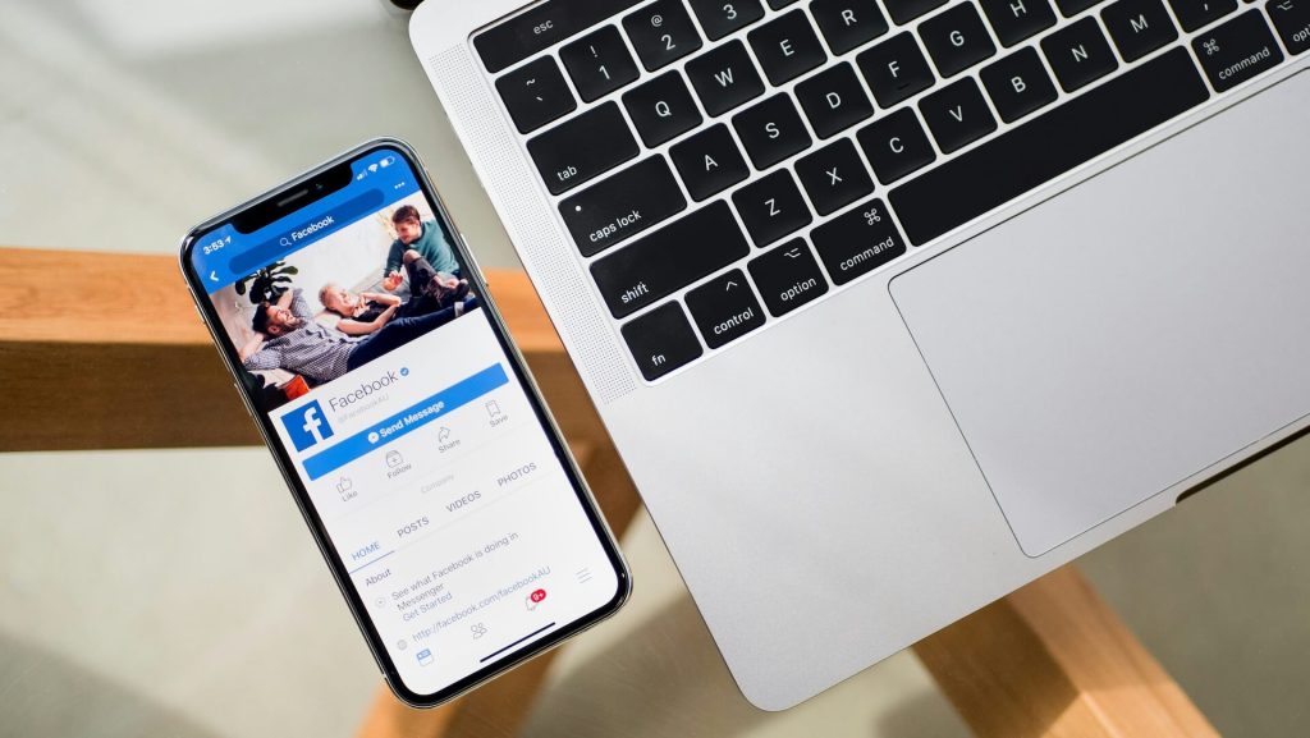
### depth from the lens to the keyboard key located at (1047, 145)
28.6 centimetres, roughly.

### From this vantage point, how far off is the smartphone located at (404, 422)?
The smartphone located at (404, 422) sits about 29.7 centimetres away.

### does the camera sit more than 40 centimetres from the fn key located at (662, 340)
No

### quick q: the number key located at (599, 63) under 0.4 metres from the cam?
Yes

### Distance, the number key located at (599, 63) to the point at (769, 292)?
My estimate is 7.5 centimetres.

